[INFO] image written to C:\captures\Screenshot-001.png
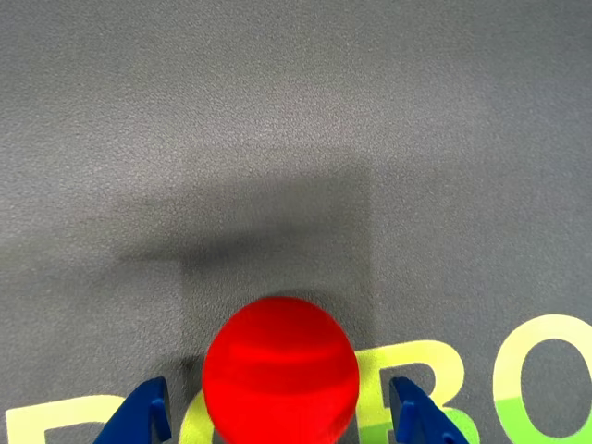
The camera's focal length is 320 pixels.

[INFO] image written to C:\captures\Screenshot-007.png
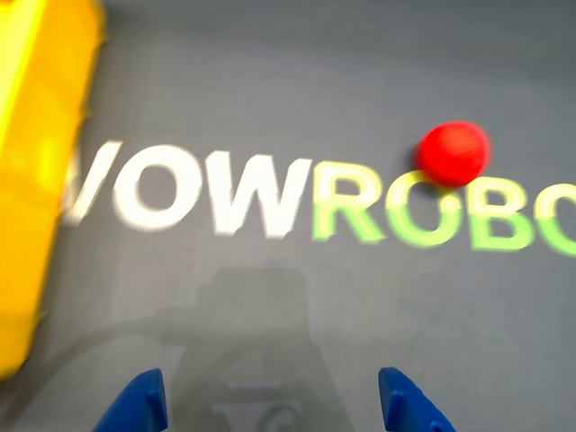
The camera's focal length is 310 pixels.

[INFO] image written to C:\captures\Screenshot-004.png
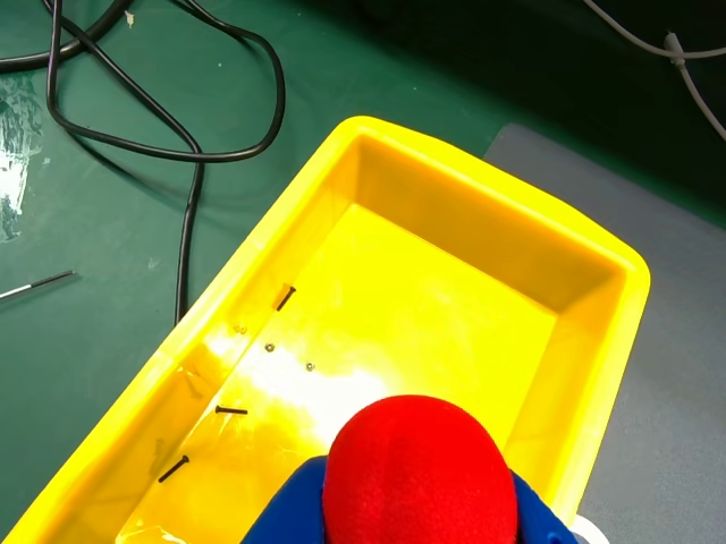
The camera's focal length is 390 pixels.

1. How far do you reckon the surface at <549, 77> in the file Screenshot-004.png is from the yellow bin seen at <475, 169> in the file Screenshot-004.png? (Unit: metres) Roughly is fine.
approximately 0.15 m
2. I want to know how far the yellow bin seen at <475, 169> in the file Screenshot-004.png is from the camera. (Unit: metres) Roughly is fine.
approximately 0.17 m
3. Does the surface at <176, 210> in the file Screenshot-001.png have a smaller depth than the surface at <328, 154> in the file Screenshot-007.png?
yes
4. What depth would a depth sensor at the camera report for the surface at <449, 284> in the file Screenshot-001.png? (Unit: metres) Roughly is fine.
approximately 0.10 m
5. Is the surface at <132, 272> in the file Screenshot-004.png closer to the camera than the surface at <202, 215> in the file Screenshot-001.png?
no
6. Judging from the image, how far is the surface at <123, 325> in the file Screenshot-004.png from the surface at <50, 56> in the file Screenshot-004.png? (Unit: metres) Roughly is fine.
approximately 0.18 m
